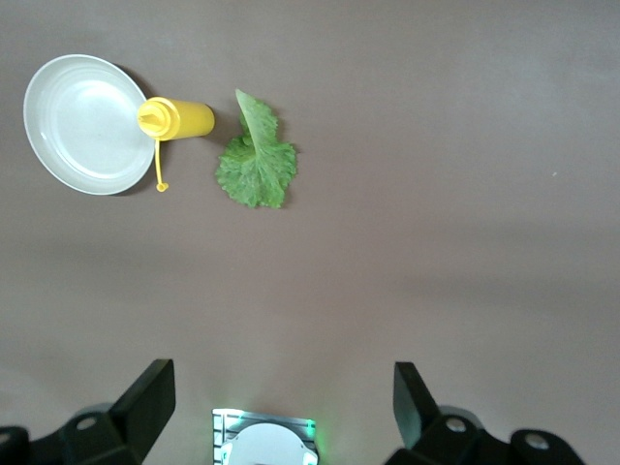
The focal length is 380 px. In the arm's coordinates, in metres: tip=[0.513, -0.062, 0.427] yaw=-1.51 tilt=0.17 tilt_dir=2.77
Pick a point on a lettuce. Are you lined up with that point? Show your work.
Lettuce: pixel (254, 160)
Where the gripper would land: (322, 198)
Error right in the image ≈ -0.099 m
Error up in the image ≈ 0.060 m
Image right, in the arm's axes = (cos(yaw), sin(yaw)) = (cos(-1.51), sin(-1.51)) = (0.061, -0.998)
Image up, in the arm's axes = (-sin(yaw), cos(yaw)) = (0.998, 0.061)
Move = error right × image right + error up × image up = -0.099 × (0.061, -0.998) + 0.060 × (0.998, 0.061) = (0.054, 0.102) m
New position = tip + move = (0.513, -0.062) + (0.054, 0.102) = (0.567, 0.040) m
Length of the move = √(0.054² + 0.102²) = 0.115 m
Lined up (within 0.02 m)? 0.115 ≥ 0.02, so no
